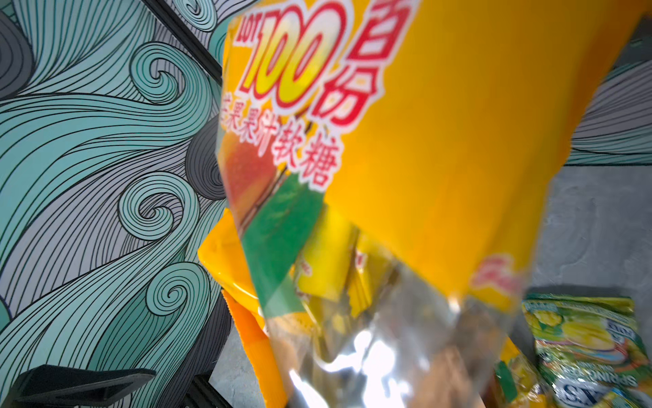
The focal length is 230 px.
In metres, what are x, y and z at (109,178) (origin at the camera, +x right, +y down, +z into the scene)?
(-0.497, -0.045, 0.503)

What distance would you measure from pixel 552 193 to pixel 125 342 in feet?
3.336

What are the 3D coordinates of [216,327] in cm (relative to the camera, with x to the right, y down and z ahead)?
(-38.0, 38.1, 73.4)

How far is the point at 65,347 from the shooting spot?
47.2 centimetres

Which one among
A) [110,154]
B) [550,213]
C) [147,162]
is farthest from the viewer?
[147,162]

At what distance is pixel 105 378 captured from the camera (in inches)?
6.84

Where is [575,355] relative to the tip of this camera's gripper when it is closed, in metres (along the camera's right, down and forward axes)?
(0.353, 0.163, 0.242)

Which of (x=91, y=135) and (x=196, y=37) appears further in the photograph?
(x=196, y=37)

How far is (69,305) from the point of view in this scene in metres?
0.472

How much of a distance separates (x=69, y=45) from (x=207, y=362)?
804 mm

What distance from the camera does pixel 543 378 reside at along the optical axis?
1.126 feet

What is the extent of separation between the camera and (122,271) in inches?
21.03

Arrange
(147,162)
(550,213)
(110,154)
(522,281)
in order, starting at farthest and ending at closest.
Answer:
(147,162)
(110,154)
(550,213)
(522,281)

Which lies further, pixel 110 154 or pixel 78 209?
pixel 110 154

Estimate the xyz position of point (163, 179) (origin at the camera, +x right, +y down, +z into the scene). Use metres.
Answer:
(-0.440, -0.052, 0.586)

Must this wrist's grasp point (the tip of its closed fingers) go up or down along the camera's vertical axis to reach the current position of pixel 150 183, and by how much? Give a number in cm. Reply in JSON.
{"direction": "up", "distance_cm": 9.1}

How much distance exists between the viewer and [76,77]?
453 millimetres

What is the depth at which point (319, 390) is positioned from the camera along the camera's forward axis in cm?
6.1

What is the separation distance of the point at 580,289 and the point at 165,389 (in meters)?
0.978

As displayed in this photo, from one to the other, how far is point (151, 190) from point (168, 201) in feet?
0.148

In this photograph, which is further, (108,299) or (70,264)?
(108,299)

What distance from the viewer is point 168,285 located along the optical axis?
2.023 feet

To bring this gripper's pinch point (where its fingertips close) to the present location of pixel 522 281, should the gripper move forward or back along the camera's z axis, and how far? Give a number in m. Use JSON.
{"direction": "back", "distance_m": 0.040}

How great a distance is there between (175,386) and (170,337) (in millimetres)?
141

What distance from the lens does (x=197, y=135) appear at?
2.111 ft

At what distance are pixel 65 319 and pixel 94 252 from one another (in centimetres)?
12.9

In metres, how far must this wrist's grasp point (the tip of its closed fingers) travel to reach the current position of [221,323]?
0.817
